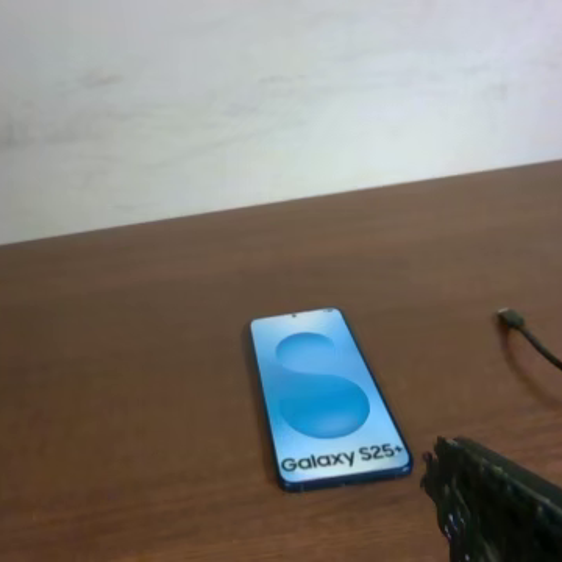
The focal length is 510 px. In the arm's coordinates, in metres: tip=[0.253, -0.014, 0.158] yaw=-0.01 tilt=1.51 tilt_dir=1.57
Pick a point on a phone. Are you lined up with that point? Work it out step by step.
Phone: pixel (341, 447)
Where the gripper would land, going straight down: below the picture
Offset right in the picture ~ 0.056 m
Offset up in the picture ~ 0.143 m
Picture right, in the arm's axes = (cos(yaw), sin(yaw)) = (cos(-0.01), sin(-0.01)) = (1.000, -0.010)
Picture up, in the arm's axes = (-sin(yaw), cos(yaw)) = (0.010, 1.000)
Move = offset right * picture right + offset up * picture up = 0.056 * (1.000, -0.010) + 0.143 * (0.010, 1.000) = (0.057, 0.142) m
Goal = tip + move = (0.253, -0.014) + (0.057, 0.142) = (0.310, 0.128) m
Length of the move = sqrt(0.057**2 + 0.142**2) = 0.153 m
Lined up (within 0.02 m)? 0.153 >= 0.02, so no
